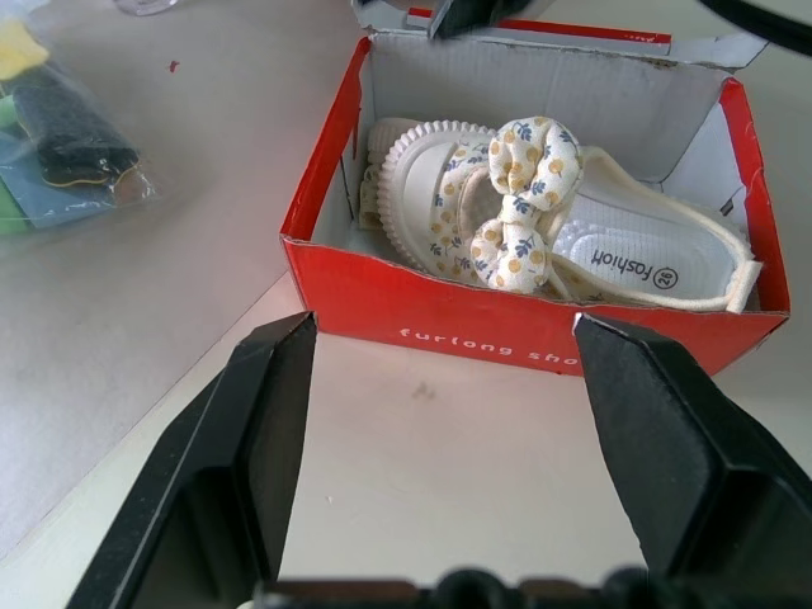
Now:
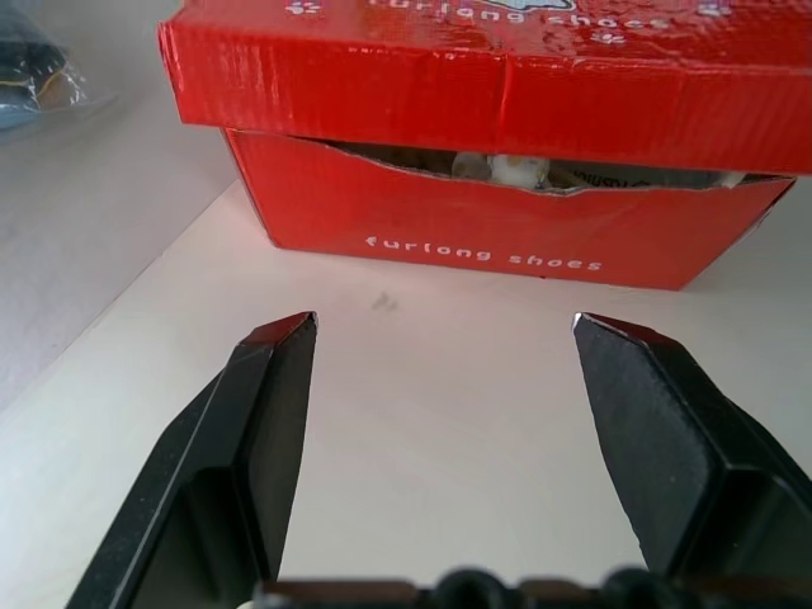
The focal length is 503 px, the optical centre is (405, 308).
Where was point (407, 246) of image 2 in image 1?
[437, 339]
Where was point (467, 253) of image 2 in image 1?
[491, 347]
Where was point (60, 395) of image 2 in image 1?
[125, 469]
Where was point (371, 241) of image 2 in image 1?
[404, 332]
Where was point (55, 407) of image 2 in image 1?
[120, 481]
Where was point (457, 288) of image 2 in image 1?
[484, 380]
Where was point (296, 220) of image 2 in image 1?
[342, 316]
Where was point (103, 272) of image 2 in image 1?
[165, 354]
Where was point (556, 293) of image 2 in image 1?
[574, 387]
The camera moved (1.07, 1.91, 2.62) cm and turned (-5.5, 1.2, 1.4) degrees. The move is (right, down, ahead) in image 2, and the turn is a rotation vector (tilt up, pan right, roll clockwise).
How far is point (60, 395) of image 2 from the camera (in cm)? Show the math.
Same point in image 1: (125, 469)
Lens distortion: small
Without the rotation = (125, 469) rotated by (5.5, -1.2, -1.4) degrees = (122, 425)
Parallax in x = 122 - 60 = 62 px
Pixels from centre = 122 - 405 = -283 px
Depth = (focal length × move right - pixels from centre × move ahead) / parallax = (503 × 1.07 - (-283) × 2.62) / 62 = (538.21 - (-741.46)) / 62 = 1279.67 / 62 = 20.6 cm
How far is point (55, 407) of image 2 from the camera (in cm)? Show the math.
Same point in image 1: (120, 481)
Lens distortion: small
Without the rotation = (120, 481) rotated by (5.5, -1.2, -1.4) degrees = (118, 437)
Parallax in x = 118 - 55 = 63 px
Pixels from centre = 118 - 405 = -287 px
Depth = (focal length × move right - pixels from centre × move ahead) / parallax = (503 × 1.07 - (-287) × 2.62) / 63 = (538.21 - (-751.94)) / 63 = 1290.15 / 63 = 20.5 cm
